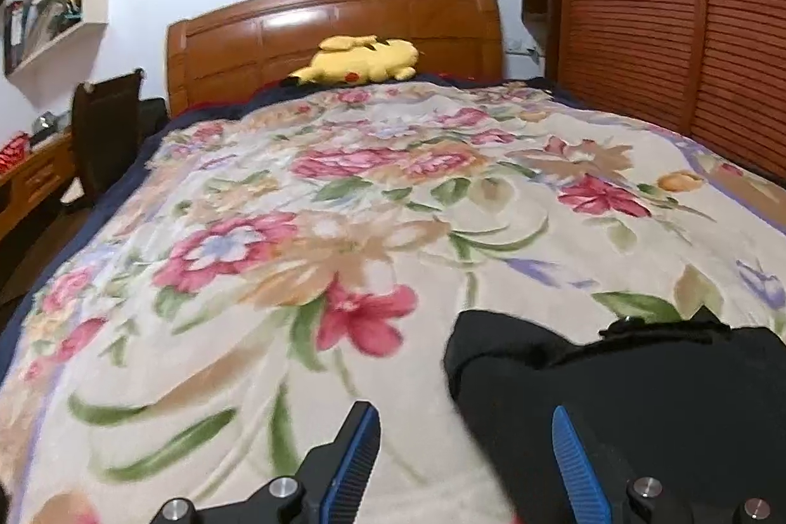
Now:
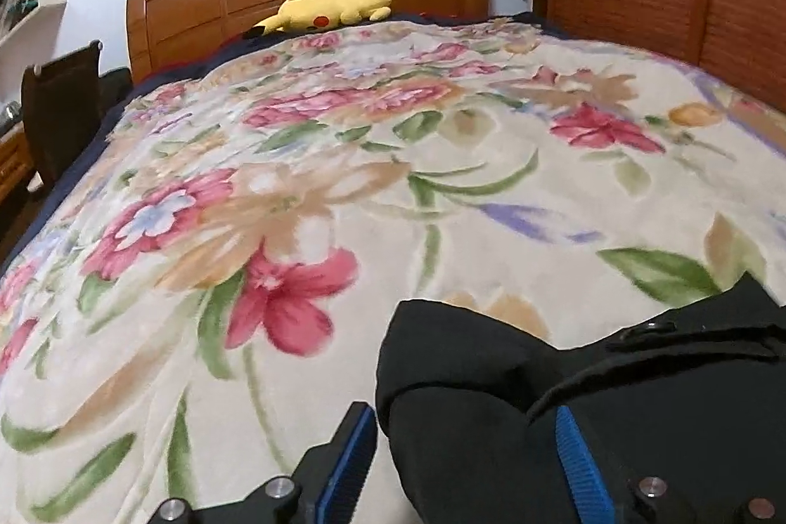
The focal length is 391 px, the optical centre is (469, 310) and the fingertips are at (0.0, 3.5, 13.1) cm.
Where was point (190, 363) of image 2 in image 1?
[285, 359]
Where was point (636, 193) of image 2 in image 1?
[625, 249]
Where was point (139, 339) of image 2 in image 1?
[232, 340]
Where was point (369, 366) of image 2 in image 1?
[431, 365]
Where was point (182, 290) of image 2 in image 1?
[268, 306]
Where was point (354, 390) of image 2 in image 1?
[421, 380]
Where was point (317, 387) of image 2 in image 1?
[395, 378]
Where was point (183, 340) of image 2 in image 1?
[275, 343]
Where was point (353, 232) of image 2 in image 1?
[410, 273]
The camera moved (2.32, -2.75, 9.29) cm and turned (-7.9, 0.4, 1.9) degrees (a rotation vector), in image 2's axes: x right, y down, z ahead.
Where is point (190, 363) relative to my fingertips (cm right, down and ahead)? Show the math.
Match in image 1: (285, 359)
Lens distortion: too large to triangulate
Estimated depth ≈ 19.1 cm
Right of the camera ≈ -16.9 cm
Down from the camera ≈ 3.2 cm
From the fingertips = (right, down, depth) - fingertips = (-16.9, 3.2, 19.1) - (0.0, 3.5, 13.1) = (-16.9, -0.3, 6.0) cm
Between the fingers? no
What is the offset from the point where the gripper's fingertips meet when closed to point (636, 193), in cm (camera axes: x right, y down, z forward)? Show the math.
Match in image 1: (625, 249)
Lens distortion: too large to triangulate
Estimated depth ≈ 30.6 cm
Right of the camera ≈ 14.5 cm
Down from the camera ≈ -10.2 cm
From the fingertips = (right, down, depth) - fingertips = (14.5, -10.2, 30.6) - (0.0, 3.5, 13.1) = (14.5, -13.7, 17.5) cm
Between the fingers? no
